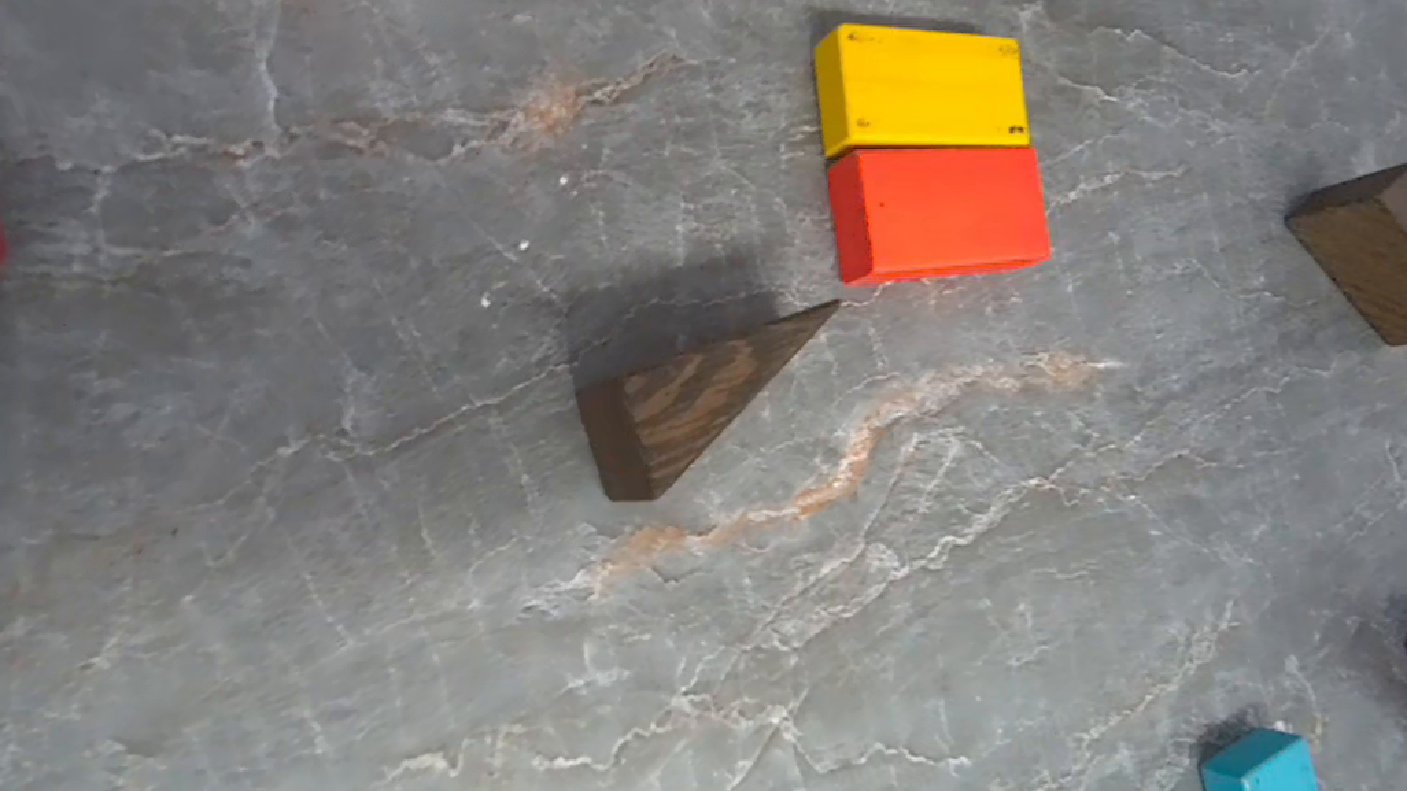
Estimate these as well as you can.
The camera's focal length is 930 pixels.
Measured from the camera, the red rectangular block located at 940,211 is 242 millimetres away.
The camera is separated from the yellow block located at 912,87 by 243 millimetres.
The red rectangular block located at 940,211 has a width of 31 millimetres.
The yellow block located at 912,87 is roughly 29 millimetres across.
